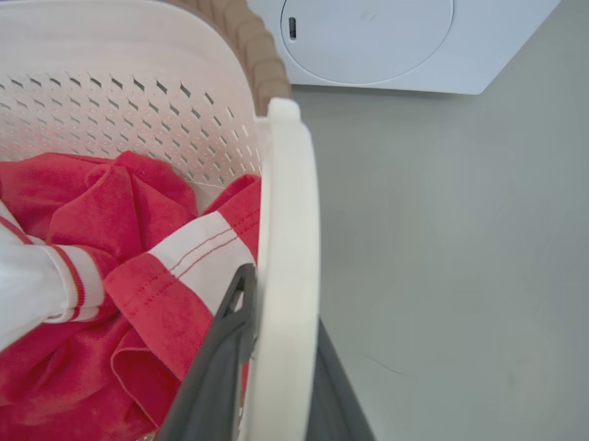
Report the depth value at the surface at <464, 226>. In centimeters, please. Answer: 25.3 centimeters.
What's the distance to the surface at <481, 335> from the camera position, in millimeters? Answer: 244 millimeters.
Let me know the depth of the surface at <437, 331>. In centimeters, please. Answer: 24.5 centimeters.
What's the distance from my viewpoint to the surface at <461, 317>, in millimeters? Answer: 247 millimeters.
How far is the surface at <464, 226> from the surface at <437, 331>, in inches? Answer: 3.3 inches.
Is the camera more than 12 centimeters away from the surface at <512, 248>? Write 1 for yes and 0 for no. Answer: 1
